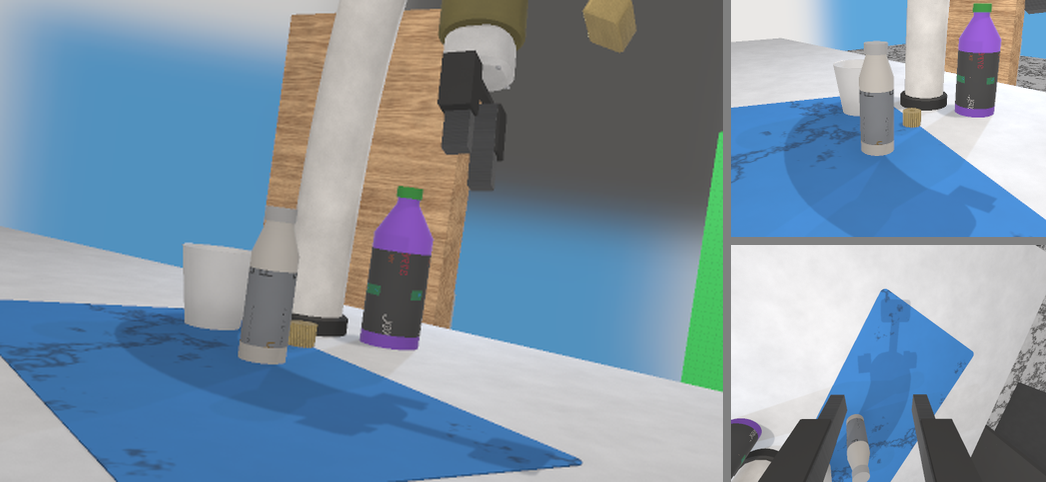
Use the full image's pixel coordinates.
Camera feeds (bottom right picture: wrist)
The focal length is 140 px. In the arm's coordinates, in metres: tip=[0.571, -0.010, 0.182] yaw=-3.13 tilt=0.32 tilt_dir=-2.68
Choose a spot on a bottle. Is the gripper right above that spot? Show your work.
Bottle: pixel (857, 448)
Where the gripper would land: (859, 352)
Gap right in the image ≈ -0.026 m
Gap up in the image ≈ -0.162 m
Image right, in the arm's axes = (cos(yaw), sin(yaw)) = (cos(-3.13), sin(-3.13)) = (-1.000, -0.012)
Image up, in the arm's axes = (-sin(yaw), cos(yaw)) = (0.012, -1.000)
Move = gap right × image right + gap up × image up = -0.026 × (-1.000, -0.012) + (-0.162) × (0.012, -1.000) = (0.024, 0.162) m
Target = tip + move = (0.571, -0.010) + (0.024, 0.162) = (0.595, 0.152) m
Distance to move = √(0.024² + 0.162²) = 0.164 m
Lined up (within 0.02 m)? 0.164 ≥ 0.02, so no
